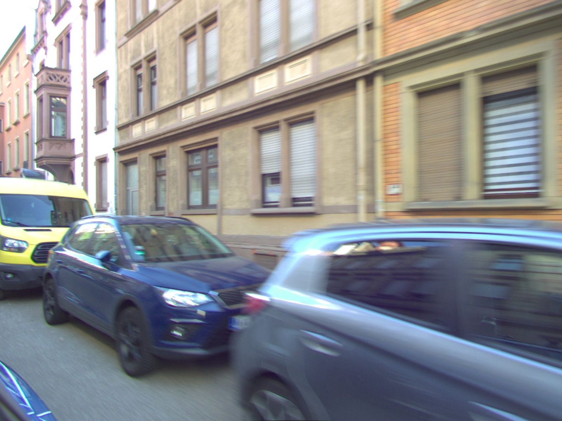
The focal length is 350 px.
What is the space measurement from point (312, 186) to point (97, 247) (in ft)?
14.4

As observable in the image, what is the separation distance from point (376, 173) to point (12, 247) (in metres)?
6.69

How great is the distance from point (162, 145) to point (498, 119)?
9658mm

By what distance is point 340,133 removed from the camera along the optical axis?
6872mm

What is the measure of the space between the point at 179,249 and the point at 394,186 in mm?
3743

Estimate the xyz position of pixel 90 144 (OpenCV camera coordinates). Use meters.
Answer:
(-8.60, -2.92, 16.16)

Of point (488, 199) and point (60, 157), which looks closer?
point (488, 199)

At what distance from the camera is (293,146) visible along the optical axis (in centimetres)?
795

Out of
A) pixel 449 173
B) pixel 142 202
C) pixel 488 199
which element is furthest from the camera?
pixel 142 202

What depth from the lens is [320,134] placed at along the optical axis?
721 centimetres

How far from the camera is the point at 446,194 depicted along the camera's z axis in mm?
5652

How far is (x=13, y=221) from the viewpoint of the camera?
7.94 metres

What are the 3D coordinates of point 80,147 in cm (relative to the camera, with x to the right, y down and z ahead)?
(-927, -284, 1660)

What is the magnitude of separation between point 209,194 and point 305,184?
370 centimetres

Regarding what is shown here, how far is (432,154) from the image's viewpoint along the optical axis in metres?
5.83

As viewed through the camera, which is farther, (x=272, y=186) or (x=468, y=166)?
(x=272, y=186)

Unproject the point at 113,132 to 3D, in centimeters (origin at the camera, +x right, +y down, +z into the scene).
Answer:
(-676, -307, 1443)

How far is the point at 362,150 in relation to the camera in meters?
6.40

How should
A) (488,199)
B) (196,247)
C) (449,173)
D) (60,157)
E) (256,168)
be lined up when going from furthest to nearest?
(60,157) > (256,168) > (449,173) > (488,199) > (196,247)

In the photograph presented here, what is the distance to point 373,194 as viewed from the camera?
20.9ft

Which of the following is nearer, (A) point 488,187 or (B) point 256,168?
(A) point 488,187

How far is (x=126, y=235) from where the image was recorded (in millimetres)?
4092

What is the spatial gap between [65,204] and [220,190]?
400 cm
